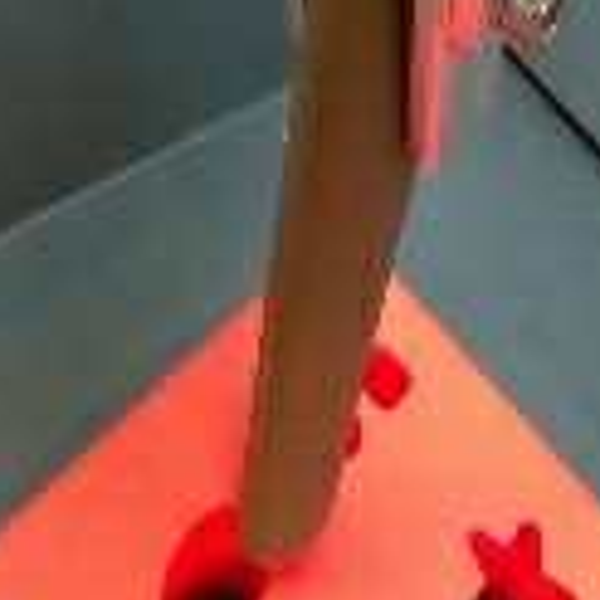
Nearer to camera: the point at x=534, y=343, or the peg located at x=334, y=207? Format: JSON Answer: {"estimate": "peg located at x=334, y=207"}
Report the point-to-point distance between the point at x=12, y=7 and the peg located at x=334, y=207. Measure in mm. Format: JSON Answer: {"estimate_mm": 200}
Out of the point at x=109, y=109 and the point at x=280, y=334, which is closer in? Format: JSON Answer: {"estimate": "point at x=280, y=334"}
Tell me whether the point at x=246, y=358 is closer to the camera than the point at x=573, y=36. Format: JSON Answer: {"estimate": true}
